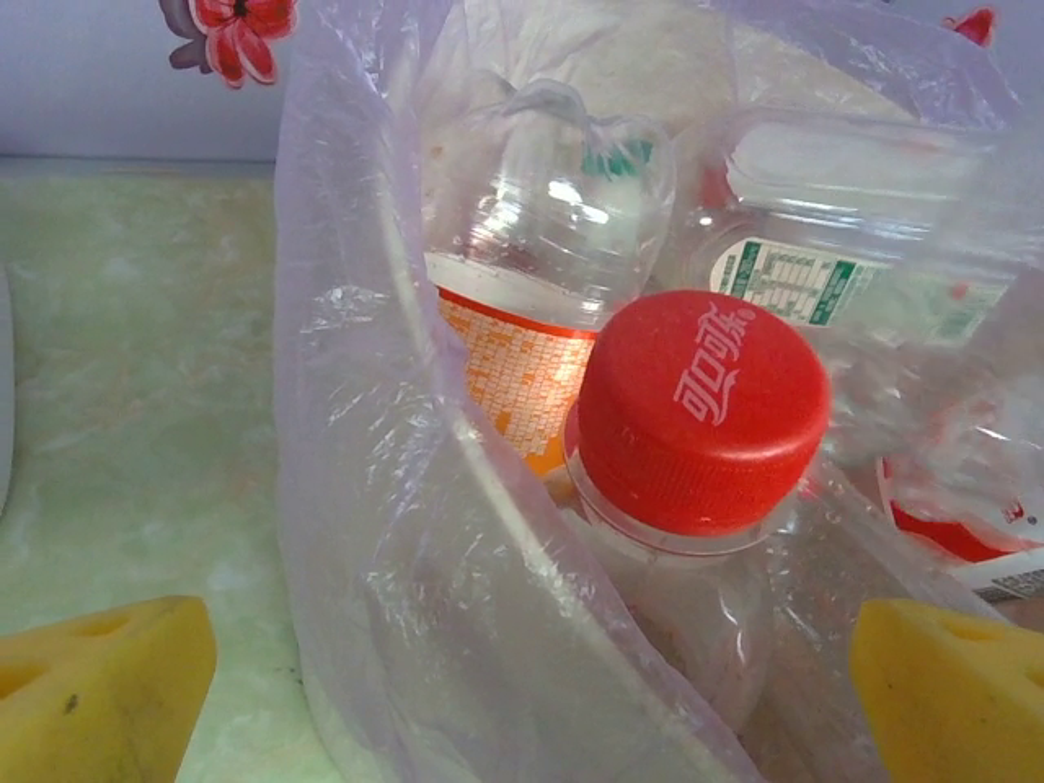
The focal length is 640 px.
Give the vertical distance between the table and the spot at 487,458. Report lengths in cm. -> It's 29.9 cm up.
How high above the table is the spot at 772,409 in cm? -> It's 32.5 cm up.
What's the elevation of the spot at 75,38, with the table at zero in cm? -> It's 7.4 cm up.
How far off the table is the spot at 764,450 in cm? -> It's 32.4 cm up.
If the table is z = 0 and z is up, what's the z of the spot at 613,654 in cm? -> It's 29.7 cm up.
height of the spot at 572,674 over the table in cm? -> Its height is 29.3 cm.
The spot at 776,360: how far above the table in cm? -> It's 32.5 cm up.
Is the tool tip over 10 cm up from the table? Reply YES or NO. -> YES
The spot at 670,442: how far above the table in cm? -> It's 32.0 cm up.
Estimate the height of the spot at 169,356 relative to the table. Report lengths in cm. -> It's 0.0 cm up.
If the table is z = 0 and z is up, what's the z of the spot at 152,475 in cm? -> It's 0.0 cm up.
